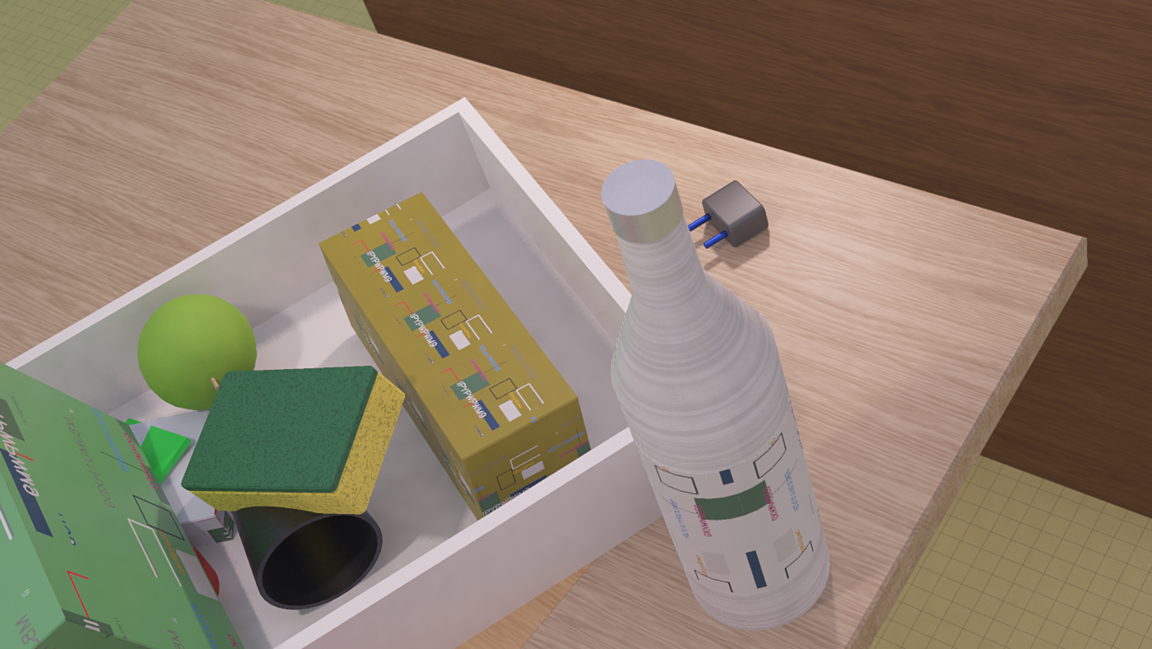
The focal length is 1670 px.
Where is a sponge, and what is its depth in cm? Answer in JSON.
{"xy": [294, 439], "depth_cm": 88.6}
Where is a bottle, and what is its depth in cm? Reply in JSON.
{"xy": [711, 417], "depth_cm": 72.5}
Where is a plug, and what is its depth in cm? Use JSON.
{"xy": [732, 215], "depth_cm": 102.3}
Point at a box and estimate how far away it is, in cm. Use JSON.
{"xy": [455, 354], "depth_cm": 92.6}
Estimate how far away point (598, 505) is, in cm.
88.9
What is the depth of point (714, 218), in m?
1.035
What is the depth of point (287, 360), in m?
1.064
